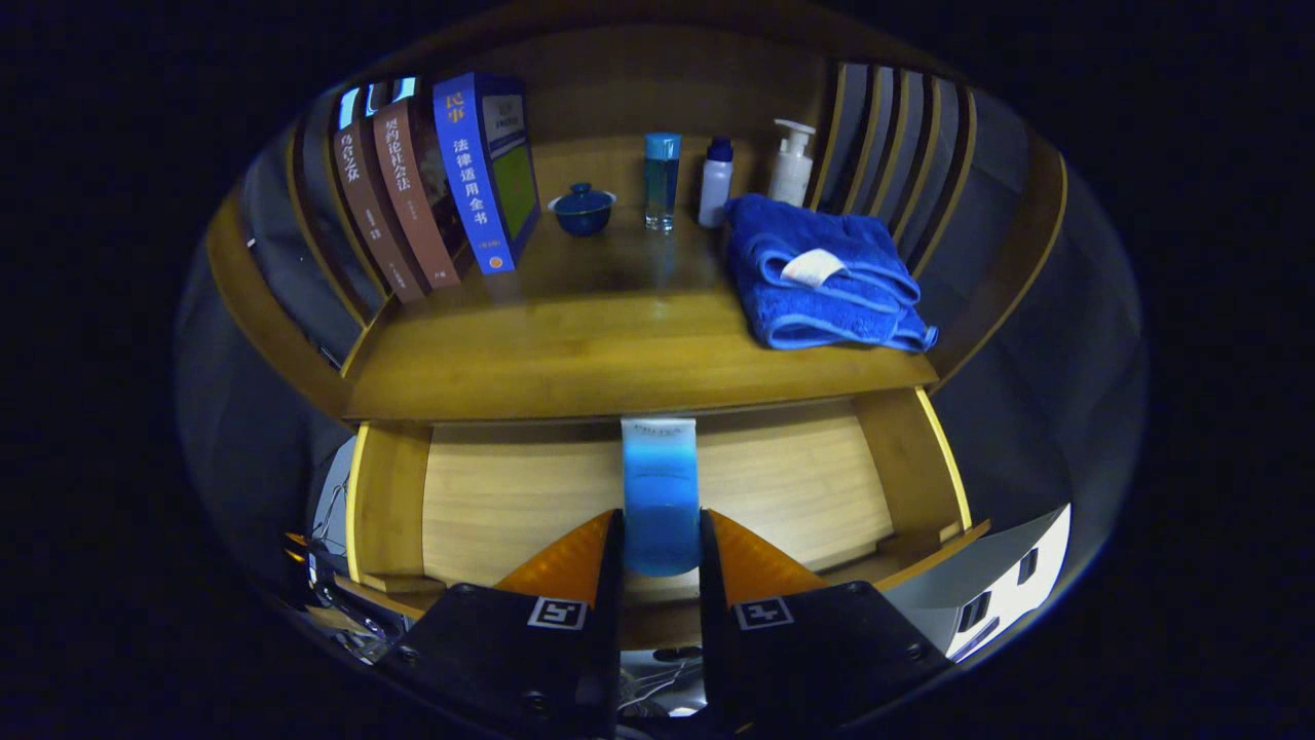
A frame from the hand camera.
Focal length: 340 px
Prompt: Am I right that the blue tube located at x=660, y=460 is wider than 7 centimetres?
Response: Nope.

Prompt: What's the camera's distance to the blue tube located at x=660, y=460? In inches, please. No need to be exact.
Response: ~6 inches.

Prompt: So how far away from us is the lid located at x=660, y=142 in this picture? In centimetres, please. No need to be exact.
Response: ~25 centimetres.

